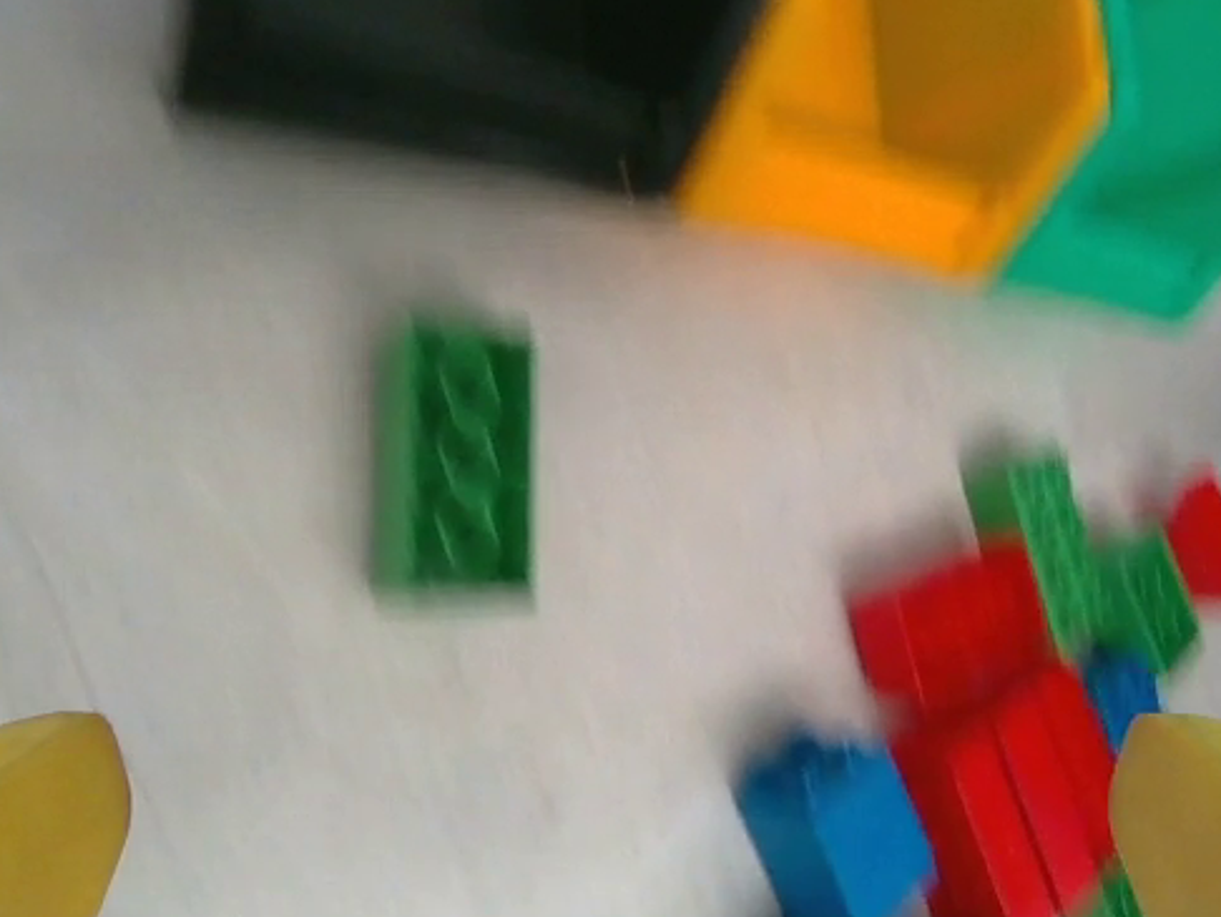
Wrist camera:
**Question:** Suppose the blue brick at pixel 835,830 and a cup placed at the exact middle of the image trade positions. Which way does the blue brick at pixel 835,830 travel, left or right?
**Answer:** left

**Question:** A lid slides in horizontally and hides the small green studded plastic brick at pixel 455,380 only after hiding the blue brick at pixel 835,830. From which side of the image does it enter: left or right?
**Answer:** right

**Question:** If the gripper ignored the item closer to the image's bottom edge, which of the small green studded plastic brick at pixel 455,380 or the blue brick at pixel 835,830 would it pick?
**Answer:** the small green studded plastic brick

